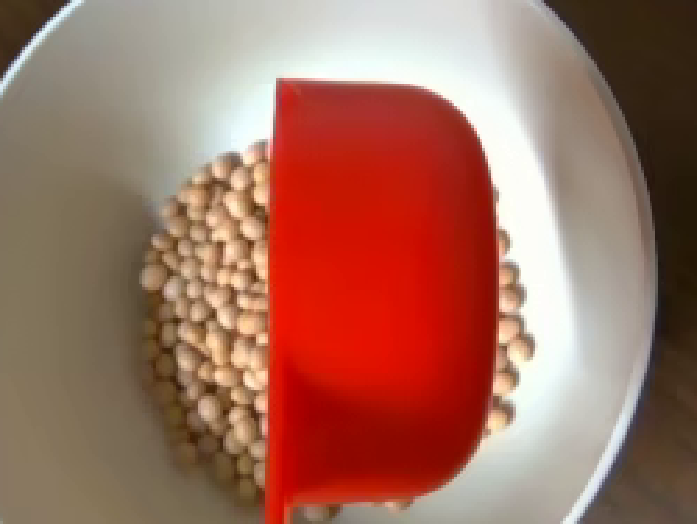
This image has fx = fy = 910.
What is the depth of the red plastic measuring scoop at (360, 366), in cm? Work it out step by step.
True size ≈ 2.4 cm
Edge pixels: (272, 366), (493, 368)
Size in the image = √((493 - 272)² + (368 - 366)²) = 221 px
Distance from the camera = focal length · true size / size in the image = 910 · 2.4 / 221 = 9.9 cm
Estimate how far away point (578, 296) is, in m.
0.205
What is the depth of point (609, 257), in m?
0.182
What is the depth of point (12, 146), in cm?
22.8
